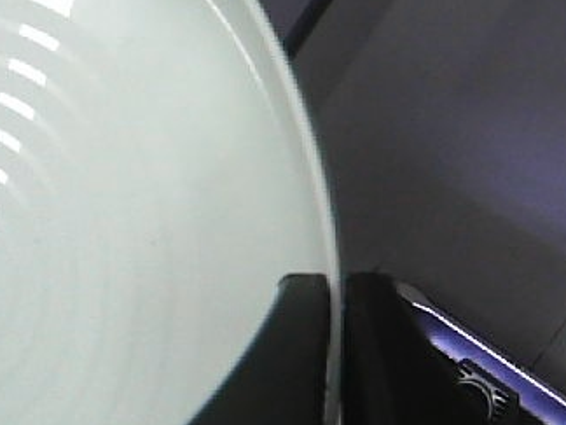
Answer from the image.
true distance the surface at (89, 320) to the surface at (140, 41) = 0.052 m
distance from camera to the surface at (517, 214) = 1.101 m
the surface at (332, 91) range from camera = 1.225 m
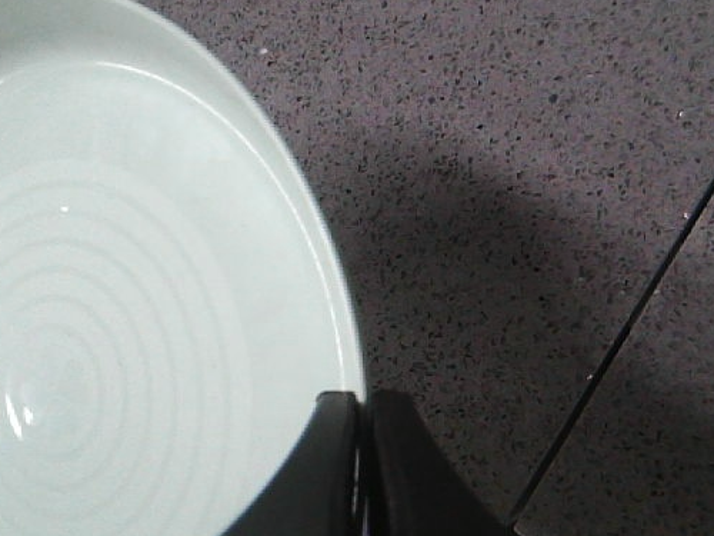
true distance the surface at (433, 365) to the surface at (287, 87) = 0.143 m
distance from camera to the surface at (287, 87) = 0.313 m
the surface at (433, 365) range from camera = 0.252 m
